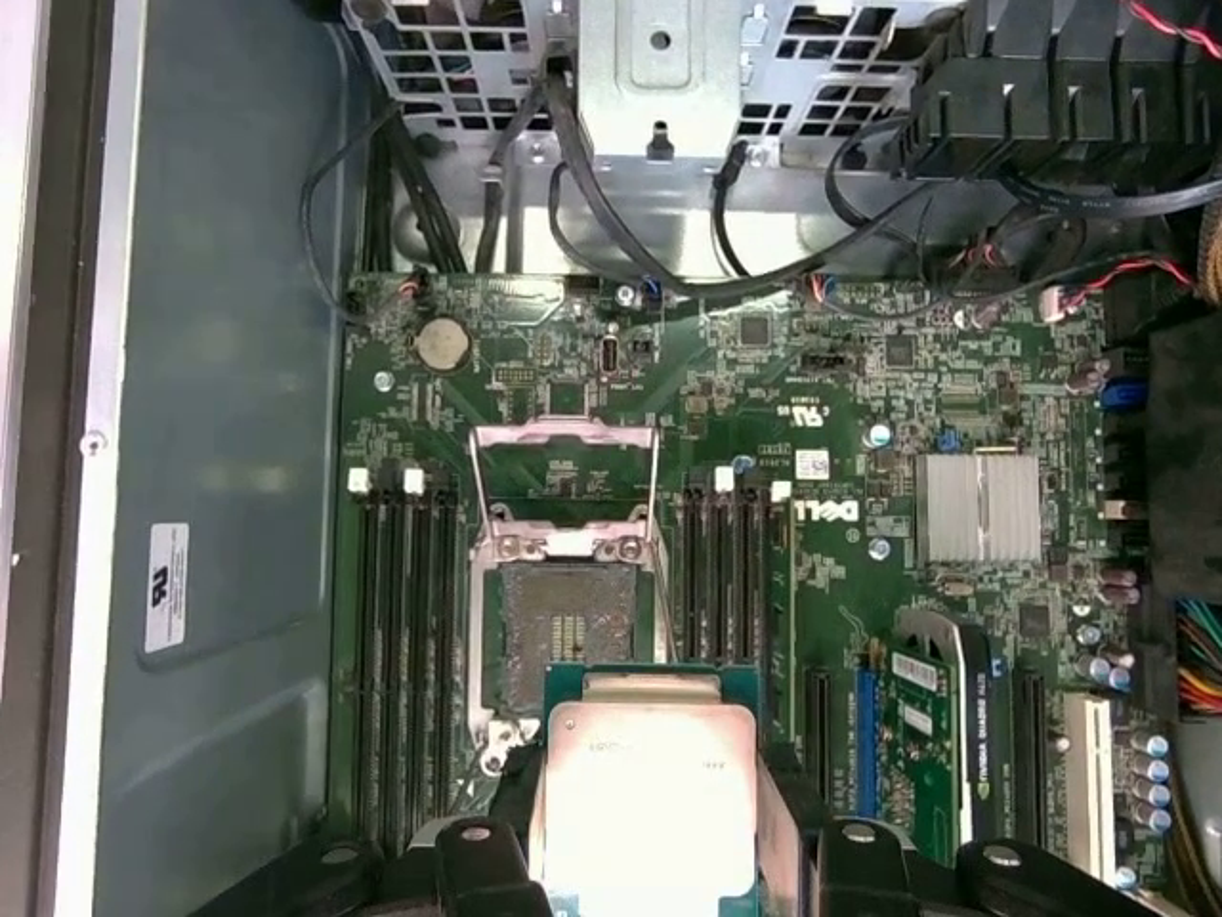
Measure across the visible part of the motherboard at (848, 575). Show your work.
True size: about 30.4 cm
Endpoints: (336, 551), (1129, 589)
Size in the image = sqrt((1129 - 336)^2 + (589 - 551)^2) = 794 px
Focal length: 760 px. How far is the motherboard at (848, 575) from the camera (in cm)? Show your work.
Distance = focal length * true size / size in the image = 760 * 30.4 / 794 = 29.1 cm
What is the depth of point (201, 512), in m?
0.198
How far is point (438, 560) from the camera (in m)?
0.289
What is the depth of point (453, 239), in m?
0.313
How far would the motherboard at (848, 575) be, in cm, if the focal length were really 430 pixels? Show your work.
Distance = focal length * true size / size in the image = 430 * 30.4 / 794 = 16.5 cm
